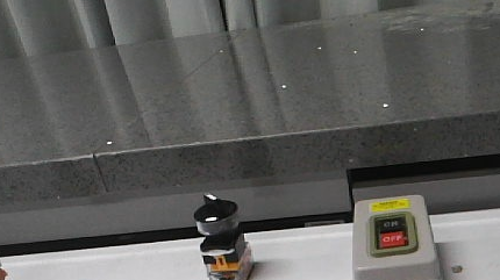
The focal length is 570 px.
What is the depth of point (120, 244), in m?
0.575
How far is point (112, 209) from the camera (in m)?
0.549
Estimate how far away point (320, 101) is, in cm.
57.0
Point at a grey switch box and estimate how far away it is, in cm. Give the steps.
Pixel: (394, 255)
Edge pixels: (353, 264), (436, 256)
Size in the image = √((436 - 353)² + (264 - 256)²) = 83 px
Actual size ≈ 5.5 cm
Depth = focal length × actual size / size in the image = 570 × 5.5 / 83 = 37.8 cm
